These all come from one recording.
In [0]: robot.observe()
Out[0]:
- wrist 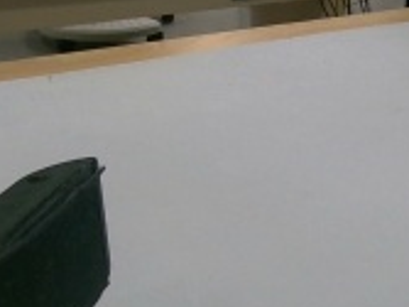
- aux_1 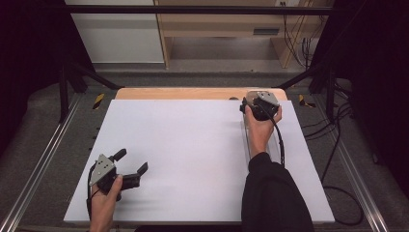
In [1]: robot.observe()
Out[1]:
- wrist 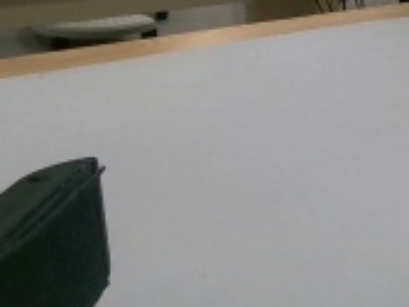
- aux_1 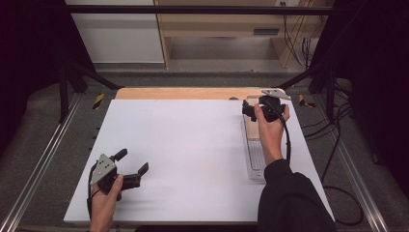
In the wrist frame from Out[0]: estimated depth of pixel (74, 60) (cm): 49.4
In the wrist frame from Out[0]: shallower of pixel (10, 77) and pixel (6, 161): pixel (6, 161)
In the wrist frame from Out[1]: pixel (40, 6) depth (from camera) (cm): 142.1
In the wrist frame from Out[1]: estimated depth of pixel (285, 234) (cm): 24.6
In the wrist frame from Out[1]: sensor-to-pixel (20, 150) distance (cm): 32.1
